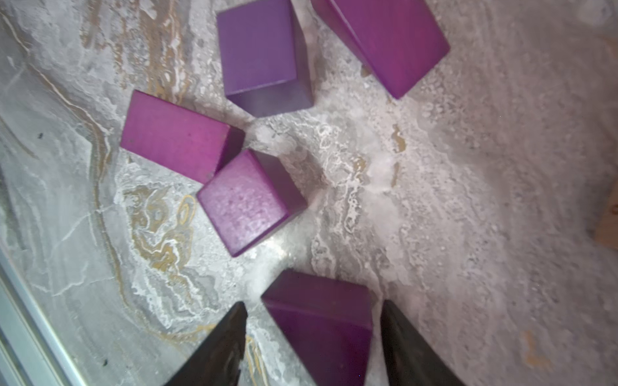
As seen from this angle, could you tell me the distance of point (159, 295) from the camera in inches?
5.07

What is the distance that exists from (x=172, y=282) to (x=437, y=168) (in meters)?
0.148

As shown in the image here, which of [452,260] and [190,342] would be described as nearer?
[452,260]

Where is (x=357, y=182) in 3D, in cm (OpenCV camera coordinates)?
(2.3, -0.5, 10.3)

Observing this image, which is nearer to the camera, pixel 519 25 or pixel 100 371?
pixel 519 25

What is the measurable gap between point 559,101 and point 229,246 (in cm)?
13.9

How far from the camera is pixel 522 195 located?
3.51 inches

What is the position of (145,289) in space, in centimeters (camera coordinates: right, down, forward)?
(-9.6, 5.3, 13.1)

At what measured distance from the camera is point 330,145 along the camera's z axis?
0.105m

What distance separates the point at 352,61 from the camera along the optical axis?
10.2 centimetres

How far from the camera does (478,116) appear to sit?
9.2 cm

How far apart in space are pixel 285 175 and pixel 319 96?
1.56 inches

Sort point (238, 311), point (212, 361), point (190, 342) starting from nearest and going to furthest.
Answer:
point (212, 361) < point (238, 311) < point (190, 342)

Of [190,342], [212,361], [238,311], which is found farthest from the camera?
[190,342]

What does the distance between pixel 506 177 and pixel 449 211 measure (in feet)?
0.082

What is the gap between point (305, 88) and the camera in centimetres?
8.9

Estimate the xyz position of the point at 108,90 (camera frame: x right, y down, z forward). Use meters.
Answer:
(-0.121, -0.058, 0.132)

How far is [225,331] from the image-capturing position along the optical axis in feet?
0.256

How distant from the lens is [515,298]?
91 millimetres

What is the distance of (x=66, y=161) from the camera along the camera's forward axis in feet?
0.463

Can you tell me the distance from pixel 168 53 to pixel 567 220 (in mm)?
202

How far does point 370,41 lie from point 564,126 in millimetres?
82

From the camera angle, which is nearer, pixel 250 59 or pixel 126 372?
pixel 250 59
